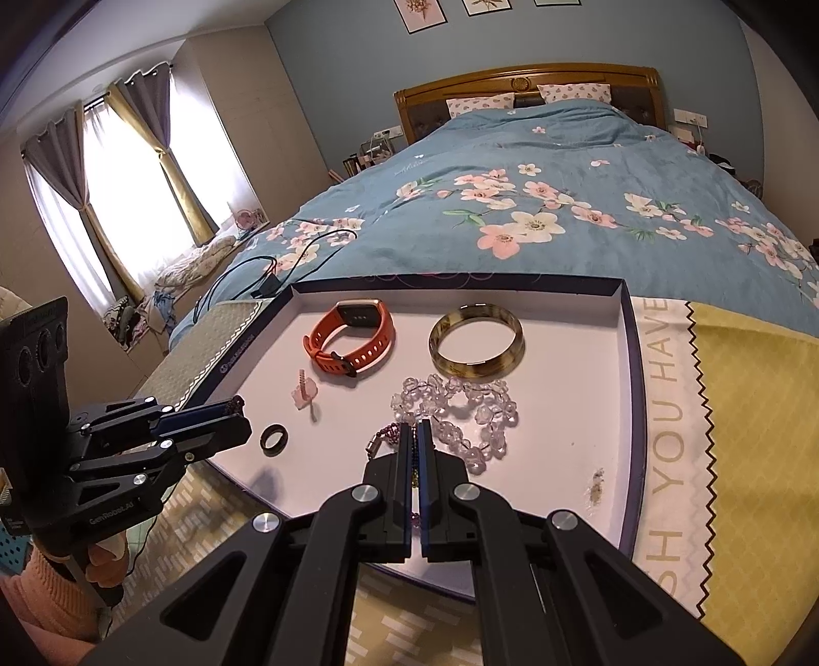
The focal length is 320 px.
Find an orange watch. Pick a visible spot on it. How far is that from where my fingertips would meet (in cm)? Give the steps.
Where the fingertips would meet: pixel (413, 441), depth ≈ 12.9 cm
Orange watch: pixel (362, 313), depth ≈ 24.0 cm
Ahead = object depth − fingertip depth = 24.0 − 12.9 = 11.1 cm
Right of the fingertips ≈ -3.9 cm
Down from the fingertips ≈ -6.9 cm
Distance = √(ahead² + right² + down²) = √(11.1² + (-3.9)² + (-6.9)²) = 13.6 cm
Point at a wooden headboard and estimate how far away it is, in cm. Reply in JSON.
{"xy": [416, 109], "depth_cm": 171.6}
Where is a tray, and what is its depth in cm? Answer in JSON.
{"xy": [576, 387], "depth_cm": 15.8}
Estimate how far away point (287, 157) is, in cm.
211.1
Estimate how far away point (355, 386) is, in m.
0.211
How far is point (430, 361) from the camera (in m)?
0.206
